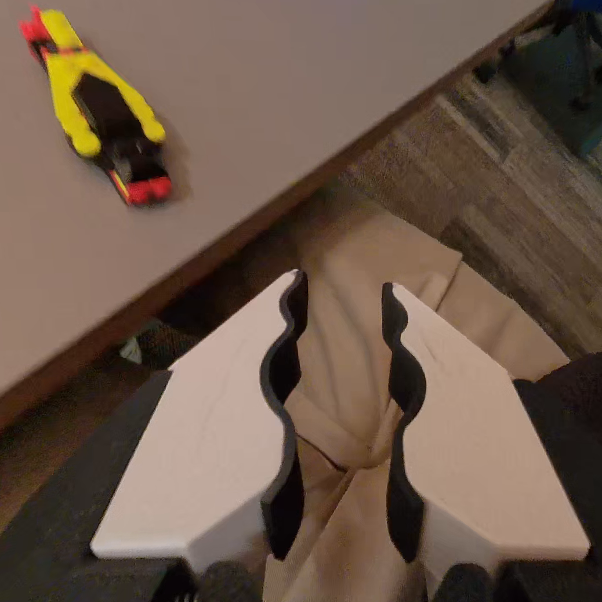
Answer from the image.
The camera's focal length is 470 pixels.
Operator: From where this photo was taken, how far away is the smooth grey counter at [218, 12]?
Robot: That's 24.8 centimetres.
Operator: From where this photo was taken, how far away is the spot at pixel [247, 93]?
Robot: That's 23.1 centimetres.
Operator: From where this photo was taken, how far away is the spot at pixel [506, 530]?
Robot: That's 6.1 centimetres.
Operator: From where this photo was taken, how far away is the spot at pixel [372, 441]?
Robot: That's 24.0 centimetres.
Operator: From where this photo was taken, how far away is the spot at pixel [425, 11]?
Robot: That's 32.7 centimetres.
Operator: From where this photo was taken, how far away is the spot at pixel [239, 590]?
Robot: That's 5.7 centimetres.
